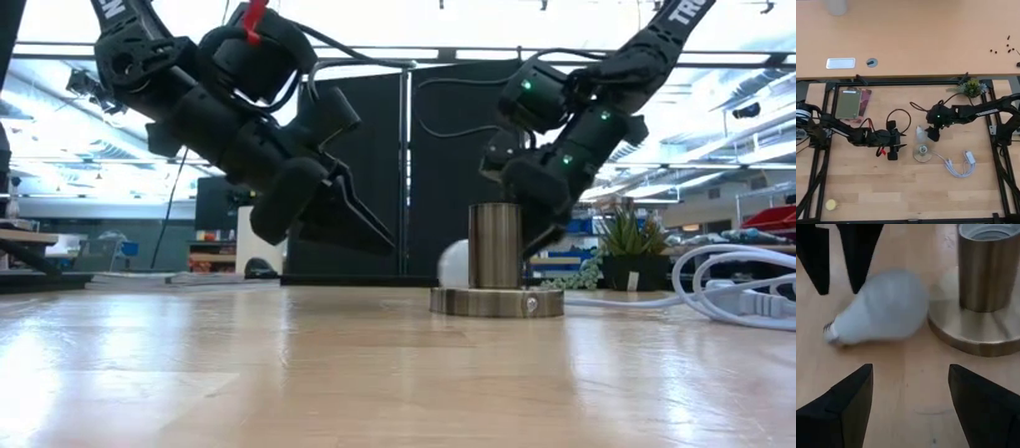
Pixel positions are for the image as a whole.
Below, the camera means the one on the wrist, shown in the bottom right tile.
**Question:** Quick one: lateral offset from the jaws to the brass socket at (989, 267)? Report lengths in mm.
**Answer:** 51 mm to the right

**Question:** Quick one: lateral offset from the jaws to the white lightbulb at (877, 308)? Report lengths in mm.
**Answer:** 22 mm to the left

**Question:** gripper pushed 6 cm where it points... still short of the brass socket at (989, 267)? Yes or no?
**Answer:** no

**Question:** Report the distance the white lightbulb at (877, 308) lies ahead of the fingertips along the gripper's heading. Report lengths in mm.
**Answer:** approximately 62 mm

